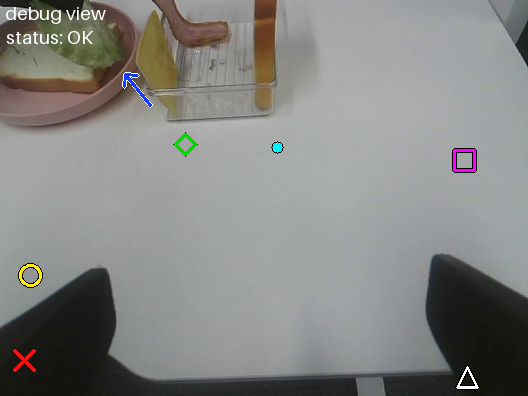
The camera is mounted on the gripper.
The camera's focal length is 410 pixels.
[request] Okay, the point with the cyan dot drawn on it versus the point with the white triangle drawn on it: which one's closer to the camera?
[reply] The point with the white triangle drawn on it is closest.
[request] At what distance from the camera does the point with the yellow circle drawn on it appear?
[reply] Depth: 35.9 cm.
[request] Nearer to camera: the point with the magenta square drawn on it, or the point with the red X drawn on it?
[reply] The closer one is the point with the red X drawn on it.
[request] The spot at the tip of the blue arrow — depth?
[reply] It's 46.5 cm away.
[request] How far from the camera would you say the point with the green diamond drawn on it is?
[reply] 43.2 cm from the camera.
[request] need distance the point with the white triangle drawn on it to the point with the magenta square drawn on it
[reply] 33.4 cm
